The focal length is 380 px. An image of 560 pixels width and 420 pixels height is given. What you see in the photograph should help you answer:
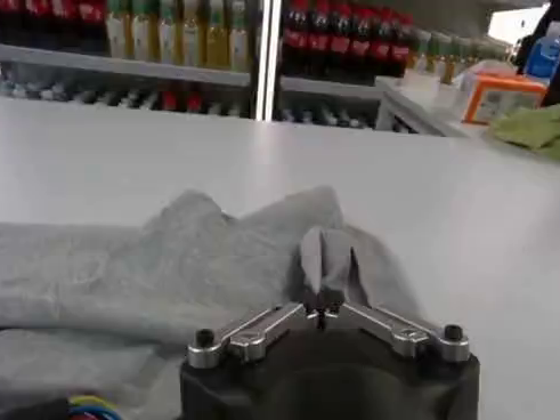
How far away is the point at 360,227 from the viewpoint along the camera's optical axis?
32.1 cm

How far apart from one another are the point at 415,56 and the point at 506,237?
1104mm

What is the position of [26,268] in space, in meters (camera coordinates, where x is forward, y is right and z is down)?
(0.231, -0.148, 0.035)

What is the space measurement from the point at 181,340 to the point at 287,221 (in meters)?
0.11

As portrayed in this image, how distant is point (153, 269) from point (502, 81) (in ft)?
2.40

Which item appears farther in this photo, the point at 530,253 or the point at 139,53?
the point at 139,53

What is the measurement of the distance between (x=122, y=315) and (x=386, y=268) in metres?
0.18

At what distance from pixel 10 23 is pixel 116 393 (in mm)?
1362

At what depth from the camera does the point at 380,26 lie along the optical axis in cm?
122.3

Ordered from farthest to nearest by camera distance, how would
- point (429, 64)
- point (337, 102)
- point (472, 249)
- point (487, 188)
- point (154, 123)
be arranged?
1. point (337, 102)
2. point (429, 64)
3. point (154, 123)
4. point (487, 188)
5. point (472, 249)

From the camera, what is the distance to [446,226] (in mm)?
340

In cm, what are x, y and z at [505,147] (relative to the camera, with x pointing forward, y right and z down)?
(60.3, 37.8, -10.4)

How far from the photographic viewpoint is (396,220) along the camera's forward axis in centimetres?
34.1

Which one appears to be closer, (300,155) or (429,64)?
(300,155)

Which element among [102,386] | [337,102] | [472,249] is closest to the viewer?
[102,386]

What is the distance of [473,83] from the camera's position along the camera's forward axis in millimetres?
708

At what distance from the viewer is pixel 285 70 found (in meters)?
1.26

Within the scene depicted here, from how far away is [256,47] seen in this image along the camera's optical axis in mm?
1205

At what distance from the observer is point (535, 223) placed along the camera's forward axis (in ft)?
1.20

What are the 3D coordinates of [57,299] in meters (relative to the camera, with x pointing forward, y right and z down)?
(0.203, -0.115, 0.047)

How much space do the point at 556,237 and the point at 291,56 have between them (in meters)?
1.07

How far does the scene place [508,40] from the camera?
148.3cm

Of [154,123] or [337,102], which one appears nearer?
[154,123]
